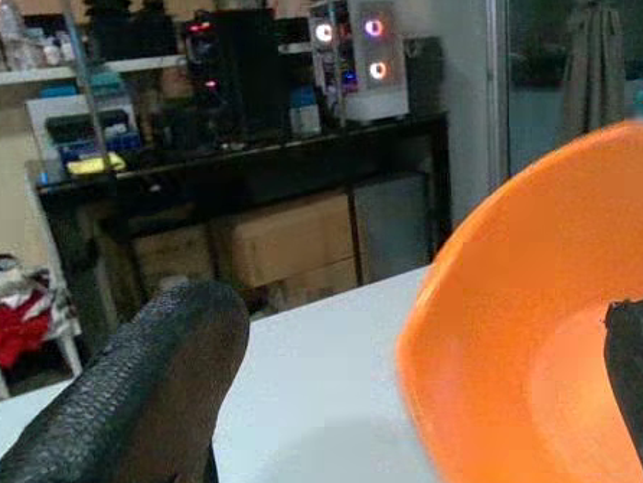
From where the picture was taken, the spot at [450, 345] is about 232 millimetres away.
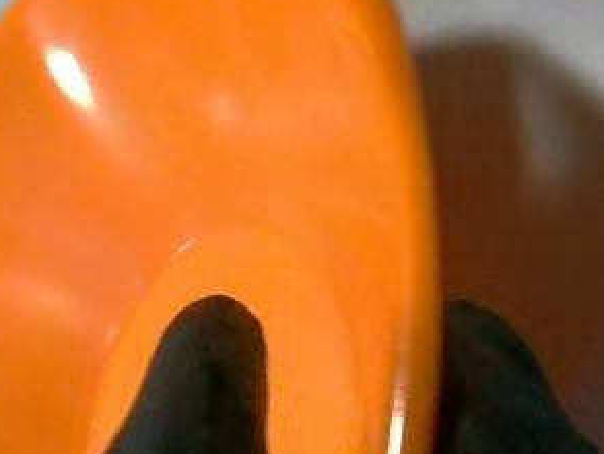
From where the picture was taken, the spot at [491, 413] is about 71 millimetres away.
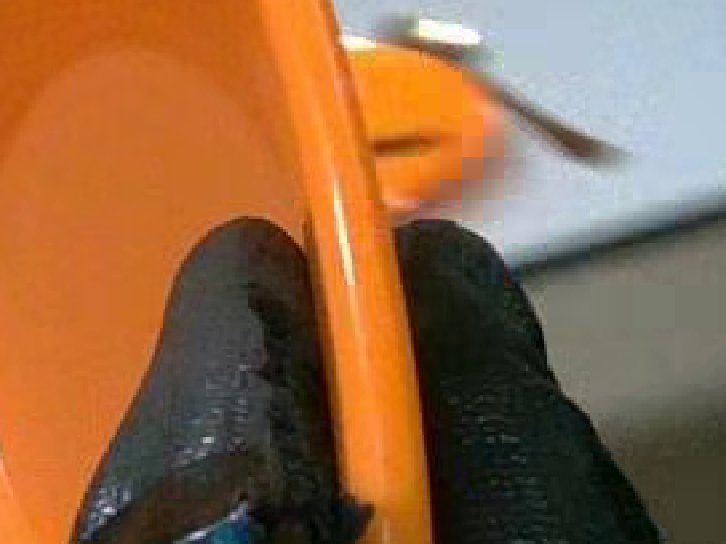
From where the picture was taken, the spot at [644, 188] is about 463 millimetres away.
